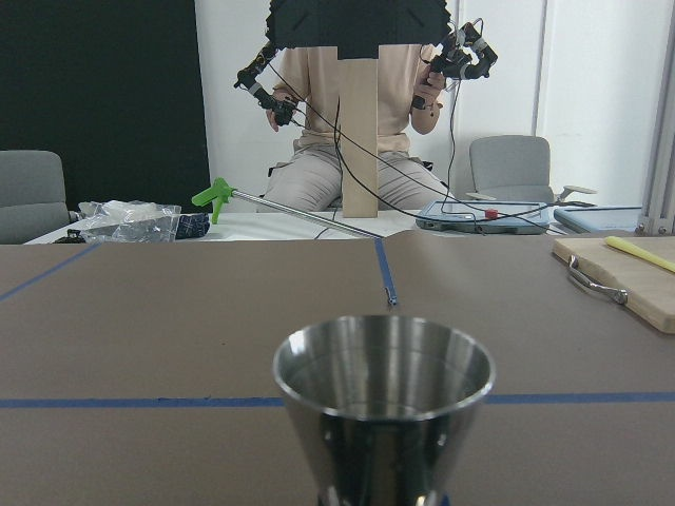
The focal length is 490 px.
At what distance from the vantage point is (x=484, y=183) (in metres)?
2.422

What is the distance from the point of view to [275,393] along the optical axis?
0.327 m

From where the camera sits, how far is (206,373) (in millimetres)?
355

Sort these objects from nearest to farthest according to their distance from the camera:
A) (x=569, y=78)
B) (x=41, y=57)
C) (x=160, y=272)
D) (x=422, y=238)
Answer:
(x=160, y=272), (x=422, y=238), (x=41, y=57), (x=569, y=78)

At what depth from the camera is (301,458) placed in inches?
10.53

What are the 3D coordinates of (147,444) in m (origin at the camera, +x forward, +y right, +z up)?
(0.282, -0.110, -0.108)

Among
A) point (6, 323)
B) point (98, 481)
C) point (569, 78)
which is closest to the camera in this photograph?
point (98, 481)

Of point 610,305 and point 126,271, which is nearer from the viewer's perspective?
point 610,305

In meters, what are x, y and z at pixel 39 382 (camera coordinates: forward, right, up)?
(0.351, -0.214, -0.091)

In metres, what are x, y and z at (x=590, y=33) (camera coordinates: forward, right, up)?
(2.410, 1.243, 1.099)

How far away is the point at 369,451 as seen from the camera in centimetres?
17.1

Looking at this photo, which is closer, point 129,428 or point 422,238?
point 129,428

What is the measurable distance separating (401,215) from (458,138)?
1406mm

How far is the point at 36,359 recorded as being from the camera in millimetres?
381

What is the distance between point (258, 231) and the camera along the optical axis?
118.8 cm

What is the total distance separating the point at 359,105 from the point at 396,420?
45.24 inches

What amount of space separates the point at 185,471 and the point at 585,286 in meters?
0.415

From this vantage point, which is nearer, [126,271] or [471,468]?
[471,468]

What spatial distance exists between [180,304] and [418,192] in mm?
1105

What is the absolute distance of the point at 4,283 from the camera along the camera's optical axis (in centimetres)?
55.8

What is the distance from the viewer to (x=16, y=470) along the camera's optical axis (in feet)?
0.863

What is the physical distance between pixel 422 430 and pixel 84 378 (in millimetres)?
280

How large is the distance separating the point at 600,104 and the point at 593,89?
9.2cm
